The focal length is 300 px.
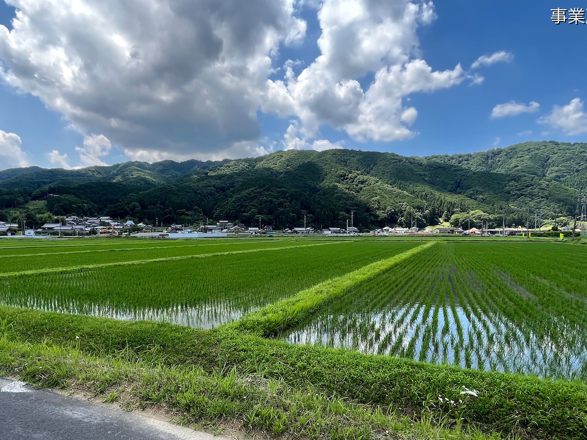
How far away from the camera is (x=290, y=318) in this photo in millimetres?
7132

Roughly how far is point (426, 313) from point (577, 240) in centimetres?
6023

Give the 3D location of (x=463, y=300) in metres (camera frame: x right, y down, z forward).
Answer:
(5.12, 2.50, 9.98)

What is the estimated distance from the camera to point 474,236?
82.7 m

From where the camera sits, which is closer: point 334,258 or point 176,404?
point 176,404

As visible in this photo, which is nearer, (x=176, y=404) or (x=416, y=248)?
(x=176, y=404)

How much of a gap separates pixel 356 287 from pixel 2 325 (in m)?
10.0

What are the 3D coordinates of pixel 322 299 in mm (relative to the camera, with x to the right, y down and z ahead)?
(771, 2335, 8977)

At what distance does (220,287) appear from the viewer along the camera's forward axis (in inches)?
418

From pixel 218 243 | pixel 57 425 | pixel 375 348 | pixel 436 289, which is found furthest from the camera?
pixel 218 243

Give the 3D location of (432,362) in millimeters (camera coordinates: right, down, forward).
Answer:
(2144, 2263, 5062)

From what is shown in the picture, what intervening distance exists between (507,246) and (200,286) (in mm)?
40637

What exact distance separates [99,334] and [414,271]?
1454 cm

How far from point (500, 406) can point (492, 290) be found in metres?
9.48

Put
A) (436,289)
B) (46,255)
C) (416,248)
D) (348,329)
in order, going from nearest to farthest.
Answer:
1. (348,329)
2. (436,289)
3. (46,255)
4. (416,248)

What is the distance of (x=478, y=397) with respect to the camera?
3532 millimetres

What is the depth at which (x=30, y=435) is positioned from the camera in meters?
2.45

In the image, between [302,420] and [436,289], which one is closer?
[302,420]

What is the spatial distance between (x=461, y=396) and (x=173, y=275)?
458 inches

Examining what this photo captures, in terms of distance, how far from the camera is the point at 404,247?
36880 mm

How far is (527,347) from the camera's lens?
6.14 metres

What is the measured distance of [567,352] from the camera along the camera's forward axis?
5938 millimetres

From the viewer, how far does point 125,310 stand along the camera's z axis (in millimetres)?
7557
